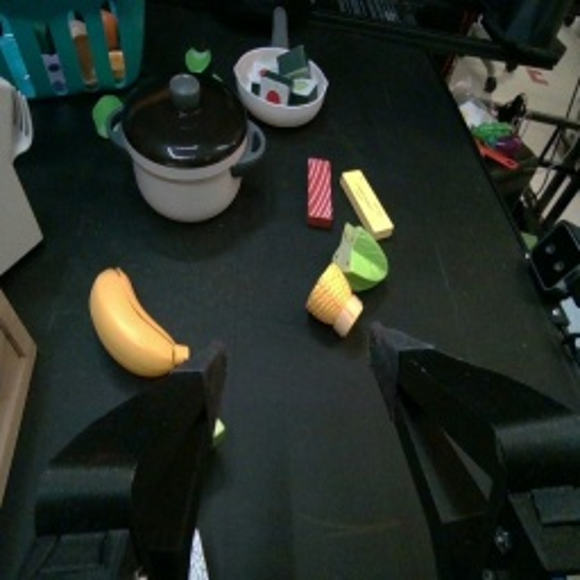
**Question:** What's nearer the camera in this picture, the table seen at (250, 297) or the surface at (14, 71)?
**Answer:** table seen at (250, 297)

**Question:** How distant is the surface at (14, 71) from the table seen at (250, 297), in inches? Leave out the unit.
**Answer:** 13.3

**Question:** Let me check the distance from the surface at (393, 250) to the surface at (41, 236). (in inches) Leave out the unit.
**Answer:** 13.1

**Question:** how far away is the surface at (388, 44) from the surface at (350, 218)
(in inches) Leave out the unit.
**Answer:** 13.9

**Question:** Which has the larger distance to the camera, the surface at (393, 250) or the surface at (388, 44)?
**Answer:** surface at (388, 44)

**Question:** How far is the surface at (277, 352) from where the picture was taken, in inches? Leave out the unit.
**Answer:** 11.5

